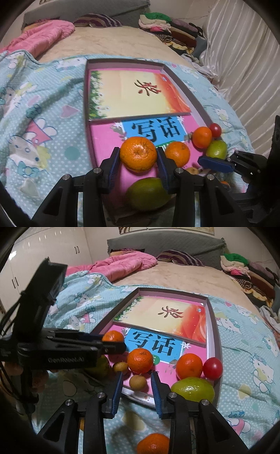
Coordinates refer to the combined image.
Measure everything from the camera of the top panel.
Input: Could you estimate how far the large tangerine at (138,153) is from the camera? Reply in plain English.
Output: The large tangerine at (138,153) sits 10.1 centimetres from the camera.
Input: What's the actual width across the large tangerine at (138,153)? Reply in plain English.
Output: The large tangerine at (138,153) has a width of 3.8 centimetres.
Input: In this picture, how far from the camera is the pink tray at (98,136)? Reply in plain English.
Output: From the lens, the pink tray at (98,136) is about 14.1 centimetres away.
